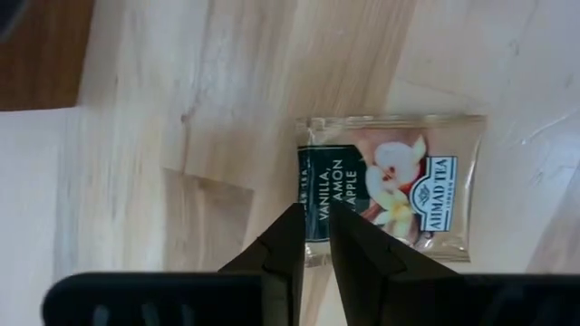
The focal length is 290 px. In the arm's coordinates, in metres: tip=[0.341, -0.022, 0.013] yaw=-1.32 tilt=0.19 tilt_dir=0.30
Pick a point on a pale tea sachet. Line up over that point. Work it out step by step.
Pale tea sachet: pixel (390, 185)
Where the gripper would land: (316, 204)
Offset right in the image: about 0.031 m
Offset up in the image: about 0.009 m
Image right, in the arm's axes = (cos(yaw), sin(yaw)) = (cos(-1.32), sin(-1.32)) = (0.248, -0.969)
Image up, in the arm's axes = (-sin(yaw), cos(yaw)) = (0.969, 0.248)
Move = offset right * image right + offset up * image up = 0.031 * (0.248, -0.969) + 0.009 * (0.969, 0.248) = (0.016, -0.028) m
New position = tip + move = (0.341, -0.022) + (0.016, -0.028) = (0.357, -0.050) m
Distance to move = sqrt(0.016^2 + (-0.028)^2) = 0.032 m
Lined up before the move (within 0.02 m)? 0.032 >= 0.02, so no
